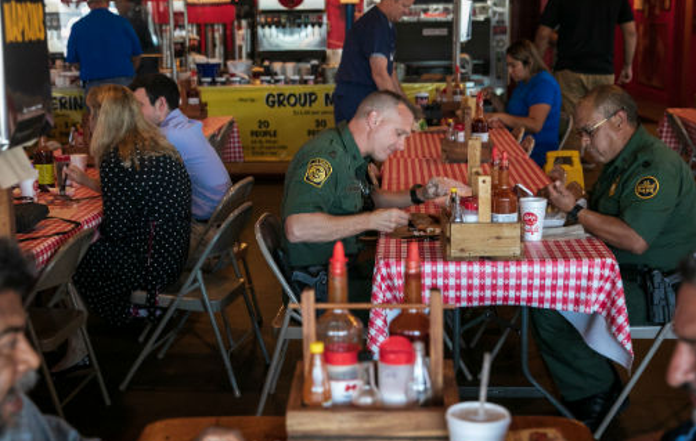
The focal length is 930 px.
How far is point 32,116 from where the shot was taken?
243 cm

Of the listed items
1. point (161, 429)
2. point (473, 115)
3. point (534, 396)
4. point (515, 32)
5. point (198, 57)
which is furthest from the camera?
point (515, 32)

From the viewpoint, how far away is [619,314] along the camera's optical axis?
3019 mm

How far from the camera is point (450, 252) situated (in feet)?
9.76

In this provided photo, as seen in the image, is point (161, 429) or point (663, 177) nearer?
point (161, 429)

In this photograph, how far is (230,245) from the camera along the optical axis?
3920mm

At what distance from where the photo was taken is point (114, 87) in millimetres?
4345

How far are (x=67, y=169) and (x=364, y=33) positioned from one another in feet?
10.1

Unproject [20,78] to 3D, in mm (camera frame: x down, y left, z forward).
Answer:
(-358, 825, 2347)

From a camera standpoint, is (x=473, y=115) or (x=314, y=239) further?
(x=473, y=115)

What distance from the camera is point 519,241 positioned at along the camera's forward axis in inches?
116

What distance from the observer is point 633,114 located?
11.8ft

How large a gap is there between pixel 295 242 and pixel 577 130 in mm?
1238

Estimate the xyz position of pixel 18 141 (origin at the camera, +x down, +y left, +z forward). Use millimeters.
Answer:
(-199, 832, 2353)

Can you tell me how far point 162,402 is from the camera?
3901 mm

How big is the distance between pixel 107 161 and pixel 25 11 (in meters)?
1.67

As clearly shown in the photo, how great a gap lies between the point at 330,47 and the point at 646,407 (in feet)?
30.8

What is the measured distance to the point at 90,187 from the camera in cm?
453

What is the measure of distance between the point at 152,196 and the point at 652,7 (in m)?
14.8

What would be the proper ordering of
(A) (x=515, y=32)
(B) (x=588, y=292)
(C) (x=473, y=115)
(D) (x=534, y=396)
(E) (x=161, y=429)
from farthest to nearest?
(A) (x=515, y=32) > (C) (x=473, y=115) > (D) (x=534, y=396) > (B) (x=588, y=292) > (E) (x=161, y=429)

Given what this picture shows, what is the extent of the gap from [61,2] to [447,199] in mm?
10210

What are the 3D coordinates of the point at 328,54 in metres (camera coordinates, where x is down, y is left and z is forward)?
(-1.85, 0.22, 10.43)

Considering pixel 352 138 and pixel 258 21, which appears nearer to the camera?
pixel 352 138
